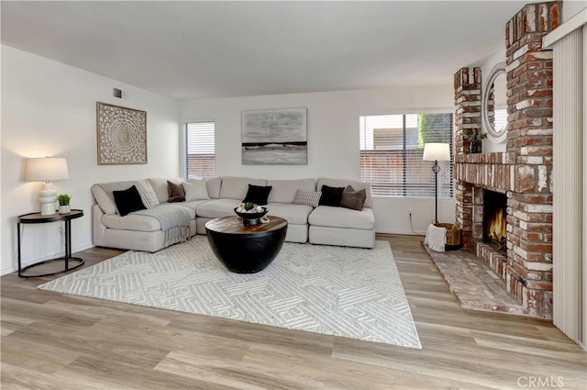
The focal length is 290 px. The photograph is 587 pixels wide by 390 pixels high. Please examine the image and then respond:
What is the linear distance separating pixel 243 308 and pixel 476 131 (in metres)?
3.68

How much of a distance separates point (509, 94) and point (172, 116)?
18.6 ft

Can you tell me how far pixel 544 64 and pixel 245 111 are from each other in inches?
182

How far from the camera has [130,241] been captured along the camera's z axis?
4.05m

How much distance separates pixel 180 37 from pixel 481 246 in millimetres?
4167

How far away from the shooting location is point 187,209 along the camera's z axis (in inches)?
187

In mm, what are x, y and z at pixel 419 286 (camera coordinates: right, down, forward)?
(1256, 913, 2906)

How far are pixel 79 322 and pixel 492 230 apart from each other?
4.44 meters

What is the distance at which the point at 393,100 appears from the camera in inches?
200

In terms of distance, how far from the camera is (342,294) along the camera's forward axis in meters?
2.75

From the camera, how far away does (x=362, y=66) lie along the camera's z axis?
393cm

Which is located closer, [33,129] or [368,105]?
[33,129]

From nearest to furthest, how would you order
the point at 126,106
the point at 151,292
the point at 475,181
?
the point at 151,292 < the point at 475,181 < the point at 126,106

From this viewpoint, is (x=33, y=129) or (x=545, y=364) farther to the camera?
(x=33, y=129)

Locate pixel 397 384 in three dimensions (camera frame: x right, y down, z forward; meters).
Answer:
(0.57, 1.04, 1.60)

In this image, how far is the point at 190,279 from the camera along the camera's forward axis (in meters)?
3.07

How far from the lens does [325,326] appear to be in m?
2.21

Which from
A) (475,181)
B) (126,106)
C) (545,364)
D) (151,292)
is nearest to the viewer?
(545,364)

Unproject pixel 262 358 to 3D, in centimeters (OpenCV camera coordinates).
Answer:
(-19, 103, 184)

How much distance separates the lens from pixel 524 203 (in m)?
2.37

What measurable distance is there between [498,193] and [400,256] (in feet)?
4.61

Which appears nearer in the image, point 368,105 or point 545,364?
point 545,364

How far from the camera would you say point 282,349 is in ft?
6.33
